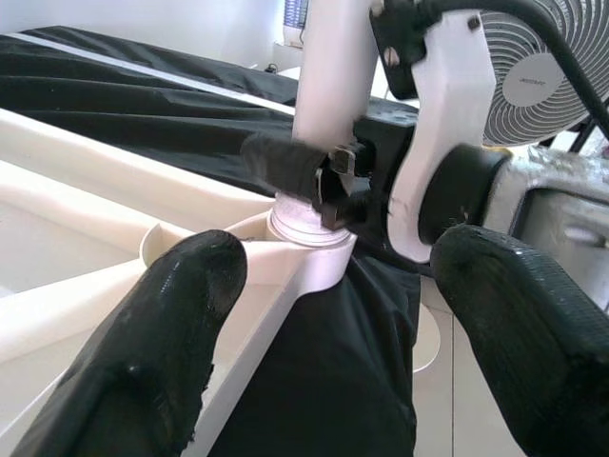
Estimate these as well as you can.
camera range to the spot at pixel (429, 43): 129 mm
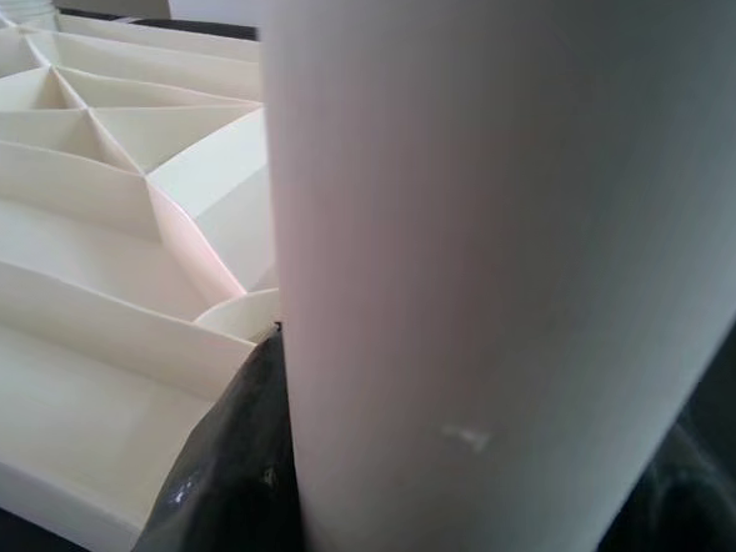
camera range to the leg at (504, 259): 50 mm
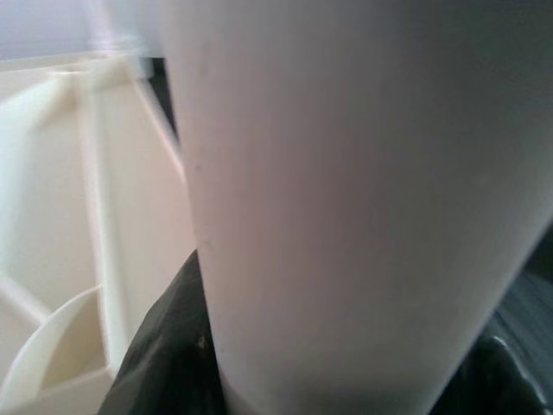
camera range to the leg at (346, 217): 49 mm
